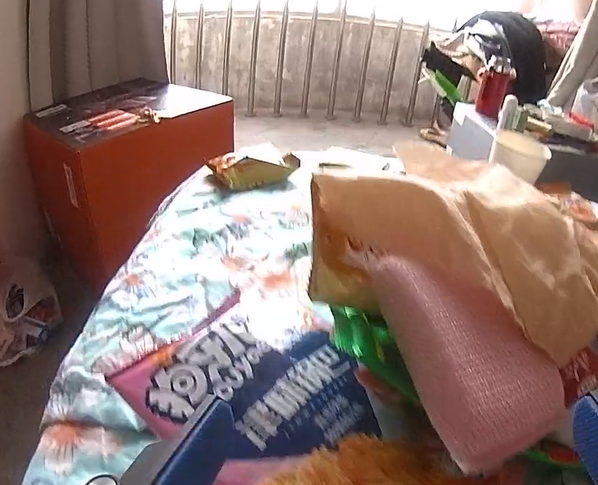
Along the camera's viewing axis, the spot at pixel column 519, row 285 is 0.183 m out.
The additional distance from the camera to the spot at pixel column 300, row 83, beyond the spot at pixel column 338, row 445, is 2.041 m.
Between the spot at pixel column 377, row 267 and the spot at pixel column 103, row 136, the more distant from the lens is the spot at pixel column 103, row 136.
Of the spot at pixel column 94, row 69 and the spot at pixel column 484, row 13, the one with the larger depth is the spot at pixel column 484, row 13.
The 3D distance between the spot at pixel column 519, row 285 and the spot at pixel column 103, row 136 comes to 0.892 m.
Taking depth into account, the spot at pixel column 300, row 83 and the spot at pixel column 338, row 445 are 2.255 m apart.
